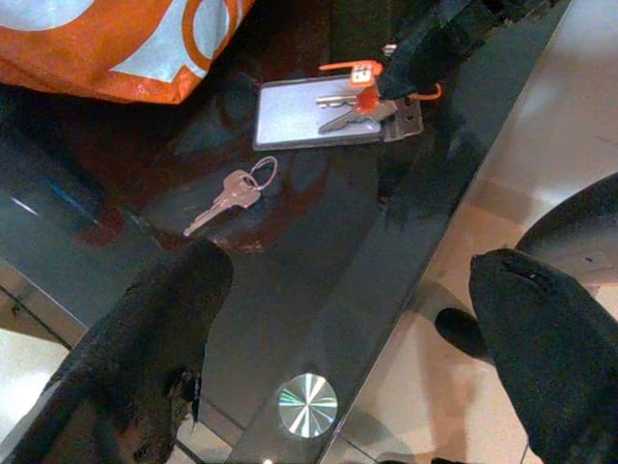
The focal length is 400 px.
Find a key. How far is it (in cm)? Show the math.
Location: (241, 192)
Edges: (194, 220), (254, 180)
Span in the image = sqrt((254 - 194)^2 + (220 - 180)^2) = 72 px
Real span ≈ 4.3 cm
Depth = focal length * real span / span in the image = 400 * 4.3 / 72 = 23.9 cm
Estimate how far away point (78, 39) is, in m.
0.224
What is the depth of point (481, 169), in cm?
21.8
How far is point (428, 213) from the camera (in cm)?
21.0
